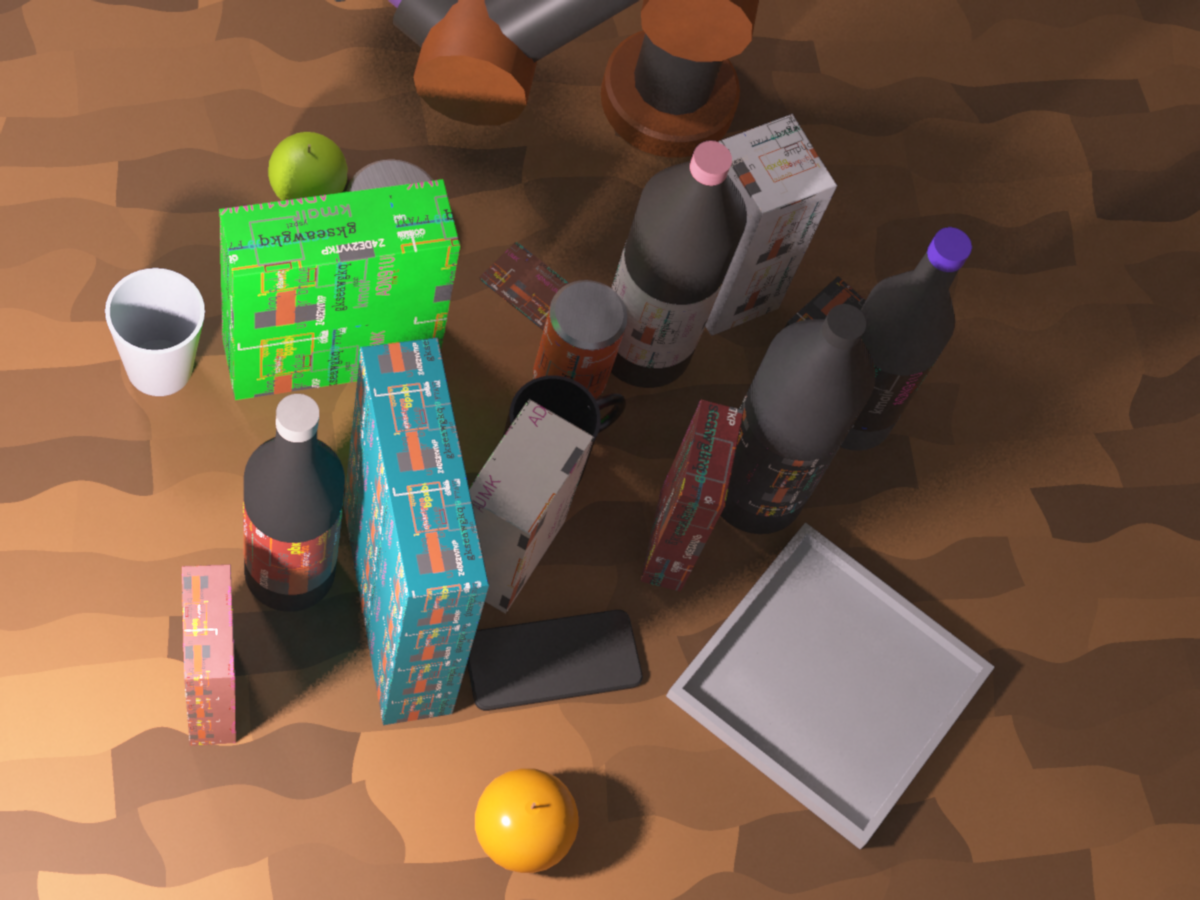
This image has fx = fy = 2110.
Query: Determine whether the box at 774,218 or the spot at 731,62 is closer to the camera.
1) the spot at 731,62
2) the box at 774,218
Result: 2
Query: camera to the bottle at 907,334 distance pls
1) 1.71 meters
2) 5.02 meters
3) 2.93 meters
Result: 1
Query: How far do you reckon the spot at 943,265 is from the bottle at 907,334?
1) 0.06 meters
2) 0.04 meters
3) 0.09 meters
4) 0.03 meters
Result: 3
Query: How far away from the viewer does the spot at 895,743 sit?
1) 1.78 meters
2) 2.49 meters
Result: 1
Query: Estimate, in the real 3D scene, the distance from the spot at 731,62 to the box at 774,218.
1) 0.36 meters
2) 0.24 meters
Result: 1
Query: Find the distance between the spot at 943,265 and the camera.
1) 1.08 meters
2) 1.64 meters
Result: 2
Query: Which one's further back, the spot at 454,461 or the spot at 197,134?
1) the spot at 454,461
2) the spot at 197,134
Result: 2
